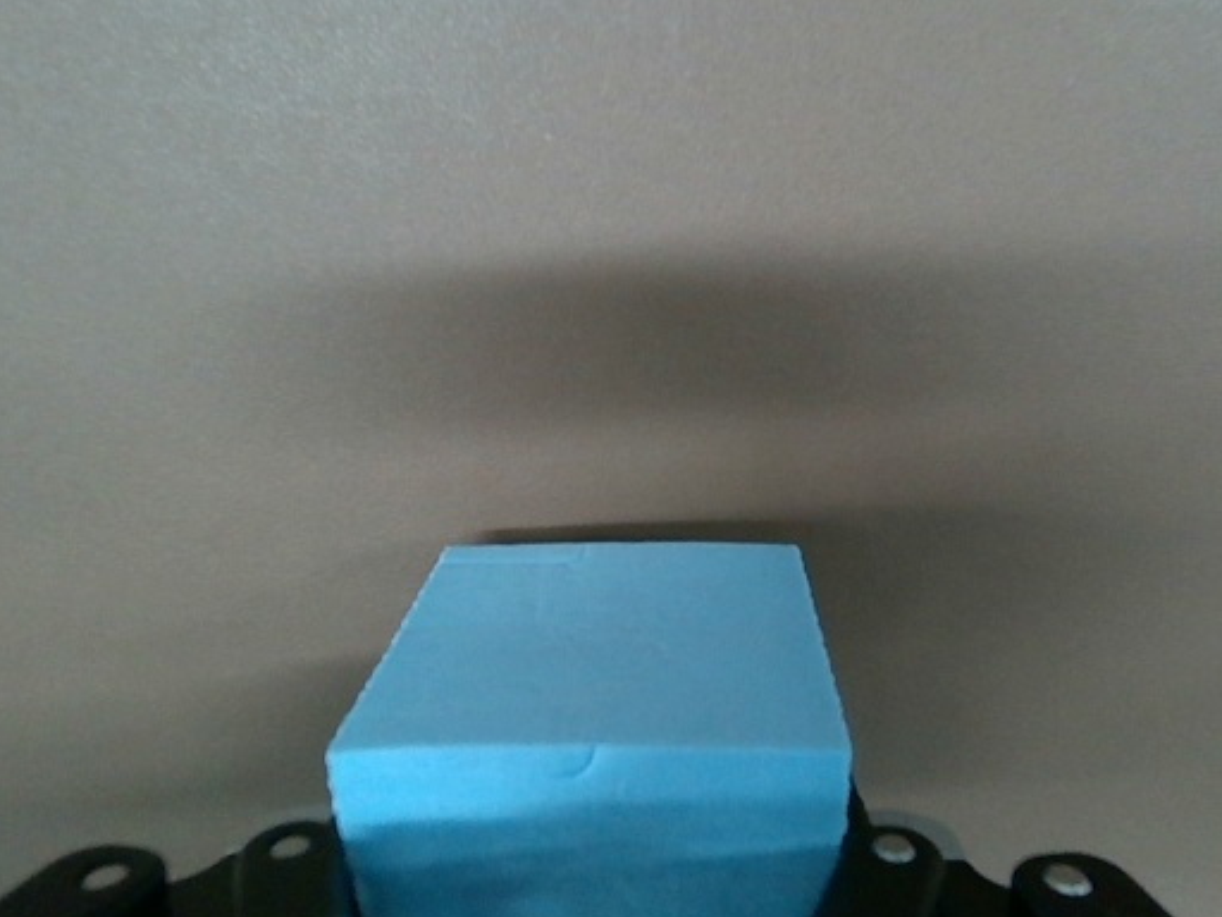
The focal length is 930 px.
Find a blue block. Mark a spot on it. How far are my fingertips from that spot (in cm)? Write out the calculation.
Where the fingertips would meet: pixel (617, 756), depth: about 16.4 cm
Blue block: pixel (590, 760), depth: about 10.9 cm
Ahead = object depth - fingertip depth = 10.9 - 16.4 = -5.5 cm
Right of the fingertips: about 0.0 cm
Down from the fingertips: about -2.1 cm
Total distance = sqrt(ahead^2 + right^2 + down^2) = sqrt((-5.5)^2 + 0.0^2 + (-2.1)^2) = 5.9 cm
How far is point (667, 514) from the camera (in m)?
0.18
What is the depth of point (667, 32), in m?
0.16
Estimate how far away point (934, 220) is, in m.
0.17
